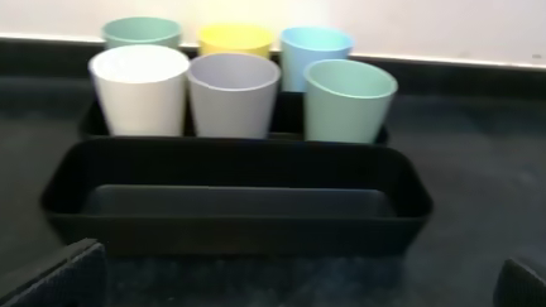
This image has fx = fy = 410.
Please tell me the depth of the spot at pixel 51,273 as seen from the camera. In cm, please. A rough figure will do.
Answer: 9
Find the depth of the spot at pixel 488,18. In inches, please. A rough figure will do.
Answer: 19
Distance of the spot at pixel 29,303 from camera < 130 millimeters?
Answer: Yes
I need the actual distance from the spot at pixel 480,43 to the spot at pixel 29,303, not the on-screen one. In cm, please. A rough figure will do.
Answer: 55
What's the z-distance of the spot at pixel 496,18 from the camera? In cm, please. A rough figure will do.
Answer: 49
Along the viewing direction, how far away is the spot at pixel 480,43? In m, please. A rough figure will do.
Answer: 0.50
